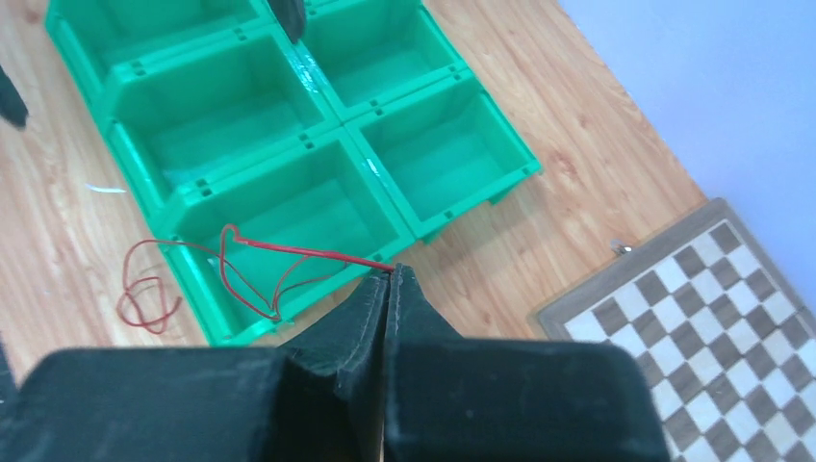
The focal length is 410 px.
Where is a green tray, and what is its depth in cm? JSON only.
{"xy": [330, 141], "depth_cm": 34.8}
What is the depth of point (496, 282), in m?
0.423
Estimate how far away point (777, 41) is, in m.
0.387
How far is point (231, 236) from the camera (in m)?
0.385
